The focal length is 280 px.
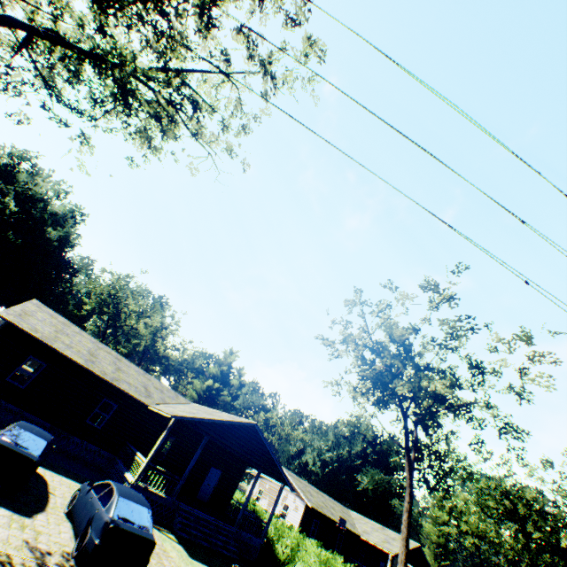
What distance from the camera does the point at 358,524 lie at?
37.7 metres

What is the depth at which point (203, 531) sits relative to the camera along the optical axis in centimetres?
1669

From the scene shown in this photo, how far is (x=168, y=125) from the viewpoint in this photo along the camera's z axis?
57.2 ft

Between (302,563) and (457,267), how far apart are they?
2470 cm

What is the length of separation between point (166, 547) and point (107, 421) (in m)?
9.41

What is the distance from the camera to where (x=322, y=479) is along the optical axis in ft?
171

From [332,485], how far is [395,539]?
58.2ft

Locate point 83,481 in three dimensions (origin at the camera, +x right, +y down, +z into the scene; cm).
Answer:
(-1034, 1025, 1468)

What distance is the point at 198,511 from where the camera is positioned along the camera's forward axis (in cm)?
1667

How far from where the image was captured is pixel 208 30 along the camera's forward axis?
9.95 m

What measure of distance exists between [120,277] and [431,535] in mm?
102150

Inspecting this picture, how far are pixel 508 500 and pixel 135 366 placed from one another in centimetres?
5016

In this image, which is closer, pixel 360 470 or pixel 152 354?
pixel 360 470

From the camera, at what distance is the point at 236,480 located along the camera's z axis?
23.6 metres

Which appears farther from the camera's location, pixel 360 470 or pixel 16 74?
pixel 360 470

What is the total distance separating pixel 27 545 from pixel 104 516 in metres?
1.71

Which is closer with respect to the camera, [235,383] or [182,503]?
[182,503]

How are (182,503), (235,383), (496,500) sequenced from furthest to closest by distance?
1. (235,383)
2. (496,500)
3. (182,503)

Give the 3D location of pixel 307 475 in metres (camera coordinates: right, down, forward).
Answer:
(5.01, 39.41, 58.25)

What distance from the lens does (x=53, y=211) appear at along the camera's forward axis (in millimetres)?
77188

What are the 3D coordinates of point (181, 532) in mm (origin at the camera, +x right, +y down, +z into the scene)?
(-5659, 13744, 15680)

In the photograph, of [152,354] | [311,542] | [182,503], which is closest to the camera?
[182,503]

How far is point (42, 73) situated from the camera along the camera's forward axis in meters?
14.3
